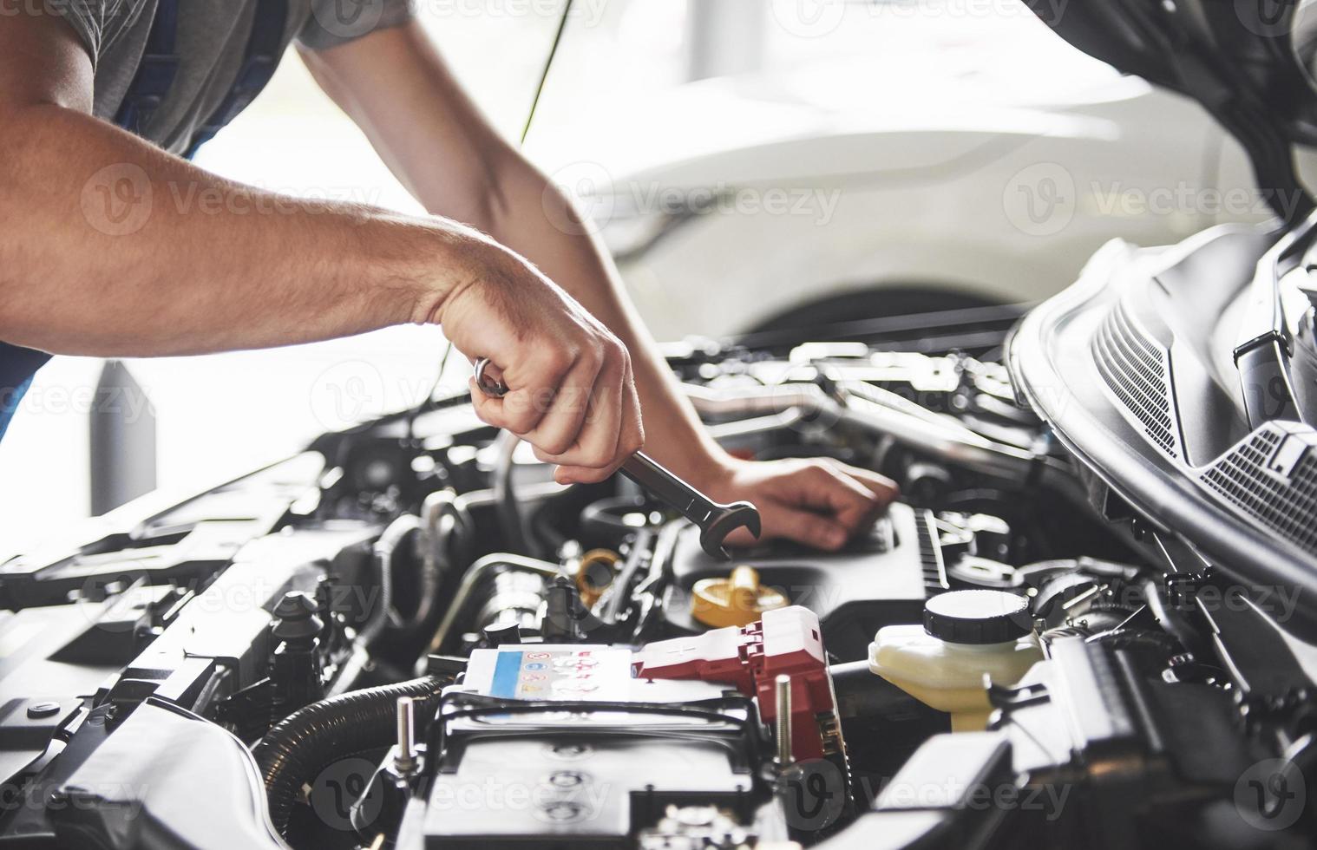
How far back from the lens is the yellow cap located at (734, 599)? A rough figure will do.
=> 45in
The metal bolt located at (783, 720) vs the wrench located at (668, 490): is the first one farther from the camera? Yes or no?
=> No
Which has the lower depth value, the spot at (361, 249) or the spot at (1246, 78)?
=> The spot at (361, 249)
I want to know how far the red battery terminal cover located at (759, 669) is from the camera. A rough figure will do.
=> 38in
What is the Euclidean distance between the wrench located at (668, 490) and the yellow cap located at (734, 599)? A rough figure will do.
=> 4in
What's the z-distance of the spot at (146, 305) from the camera? A rough figure will do.
=> 36in
In this picture, how far from the camera is the spot at (1290, 478)? A rough figure will do.
=> 37in
Estimate the distance that separates the metal bolt located at (783, 720) and the red battery terminal cover located at (759, 669). A rough figure will do.
=> 3in
